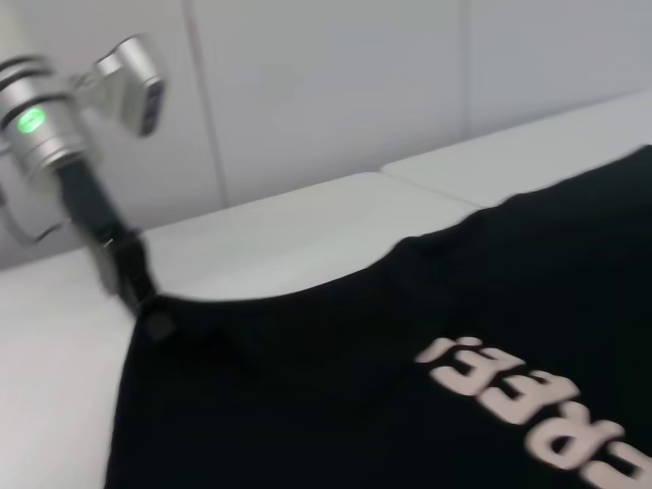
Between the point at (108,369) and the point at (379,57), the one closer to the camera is the point at (108,369).
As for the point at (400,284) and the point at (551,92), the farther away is the point at (551,92).
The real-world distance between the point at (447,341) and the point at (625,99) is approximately 81 cm.
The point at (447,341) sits 43 cm from the camera.
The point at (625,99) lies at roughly 105 cm from the camera.
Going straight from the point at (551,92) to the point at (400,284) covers 64 cm.
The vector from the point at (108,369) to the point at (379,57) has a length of 60 cm.
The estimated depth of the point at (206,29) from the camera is 78 cm.
